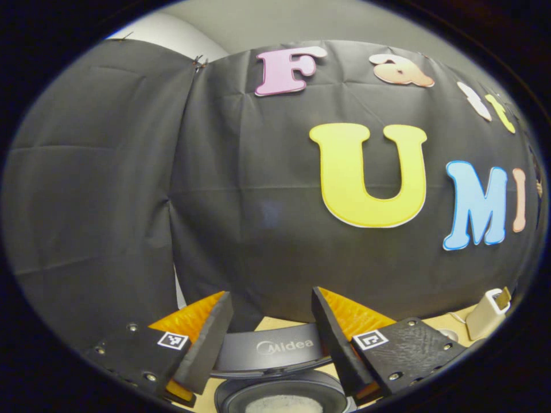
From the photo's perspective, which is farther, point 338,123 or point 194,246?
point 194,246

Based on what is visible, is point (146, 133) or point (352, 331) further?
point (146, 133)

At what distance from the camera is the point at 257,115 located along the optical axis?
0.56 metres

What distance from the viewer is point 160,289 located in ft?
1.77

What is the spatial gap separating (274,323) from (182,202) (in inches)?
24.47

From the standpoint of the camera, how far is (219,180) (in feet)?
1.92

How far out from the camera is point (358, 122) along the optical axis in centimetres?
44.8

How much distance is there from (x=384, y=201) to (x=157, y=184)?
2.451 feet

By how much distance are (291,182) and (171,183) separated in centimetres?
46.9

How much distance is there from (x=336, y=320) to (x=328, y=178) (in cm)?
42.7

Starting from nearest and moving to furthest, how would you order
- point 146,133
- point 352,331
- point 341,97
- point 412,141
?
point 352,331, point 412,141, point 341,97, point 146,133

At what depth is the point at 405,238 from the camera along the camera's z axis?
41.7 centimetres

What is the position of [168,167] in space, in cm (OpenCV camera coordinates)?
(-42.0, -17.7, 61.8)

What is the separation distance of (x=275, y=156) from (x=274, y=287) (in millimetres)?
470

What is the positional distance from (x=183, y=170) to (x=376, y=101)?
2.402 feet

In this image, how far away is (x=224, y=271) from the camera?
598 millimetres

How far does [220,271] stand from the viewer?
0.60 meters

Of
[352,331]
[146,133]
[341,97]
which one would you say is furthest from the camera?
[146,133]

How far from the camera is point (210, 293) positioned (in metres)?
0.62

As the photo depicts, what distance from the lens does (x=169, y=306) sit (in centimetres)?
55.0

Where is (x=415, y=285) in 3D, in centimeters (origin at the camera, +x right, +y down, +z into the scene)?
(44.0, 27.8, 39.8)

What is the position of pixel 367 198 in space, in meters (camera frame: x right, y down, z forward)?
(0.240, -0.025, 0.437)
